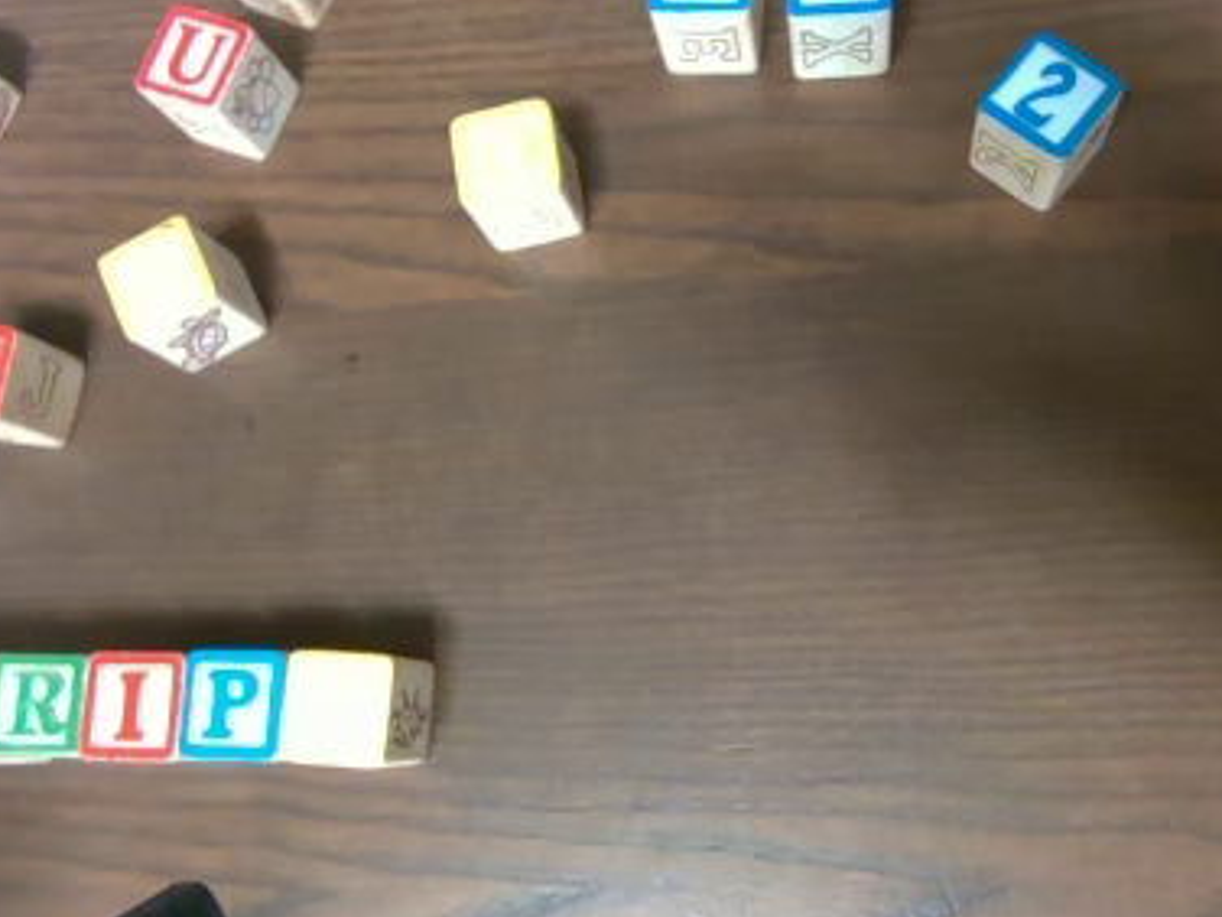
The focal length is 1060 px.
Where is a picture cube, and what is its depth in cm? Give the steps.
Position in the image: (1054, 99)
Endpoints: (991, 86), (1094, 155)
Span in the image = sqrt((1094 - 991)^2 + (155 - 86)^2) = 124 px
Real span: about 3.5 cm
Distance from the camera = focal length * real span / span in the image = 1060 * 3.5 / 124 = 29.9 cm
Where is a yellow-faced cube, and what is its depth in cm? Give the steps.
Position in the image: (518, 180)
Endpoints: (458, 190), (575, 161)
Span in the image = sqrt((575 - 458)^2 + (190 - 161)^2) = 121 px
Real span: about 3.5 cm
Distance from the camera = focal length * real span / span in the image = 1060 * 3.5 / 121 = 30.7 cm
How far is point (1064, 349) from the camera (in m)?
0.310
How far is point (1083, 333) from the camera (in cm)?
31.0
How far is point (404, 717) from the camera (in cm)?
29.3
